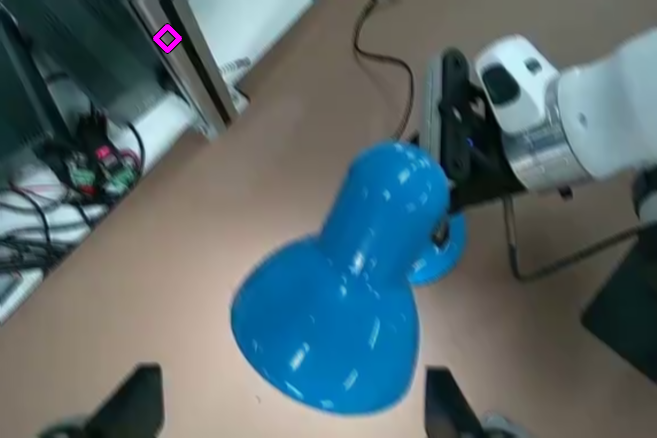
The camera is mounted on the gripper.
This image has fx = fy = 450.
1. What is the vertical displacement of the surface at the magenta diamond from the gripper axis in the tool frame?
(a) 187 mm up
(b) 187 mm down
a
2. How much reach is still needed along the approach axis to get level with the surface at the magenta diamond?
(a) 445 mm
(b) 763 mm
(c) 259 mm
c
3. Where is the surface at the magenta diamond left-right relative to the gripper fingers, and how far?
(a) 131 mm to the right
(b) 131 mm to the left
b
